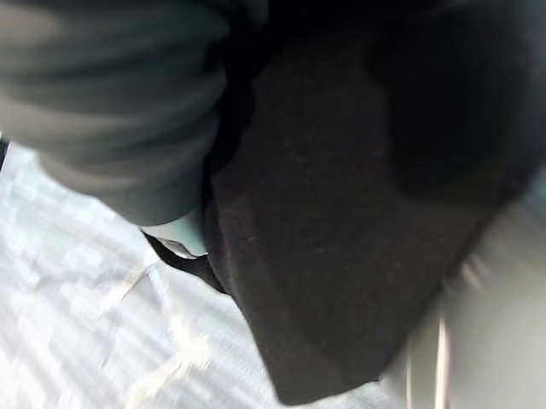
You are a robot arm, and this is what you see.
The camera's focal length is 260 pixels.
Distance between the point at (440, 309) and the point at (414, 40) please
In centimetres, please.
approx 8.2 cm

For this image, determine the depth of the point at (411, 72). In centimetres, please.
Looks like 7.3 cm.

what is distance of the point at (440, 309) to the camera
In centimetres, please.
That's 8.3 cm.

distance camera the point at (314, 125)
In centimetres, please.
About 7.8 cm.

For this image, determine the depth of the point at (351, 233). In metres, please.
Roughly 0.080 m.

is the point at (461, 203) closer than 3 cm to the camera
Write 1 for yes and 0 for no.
0

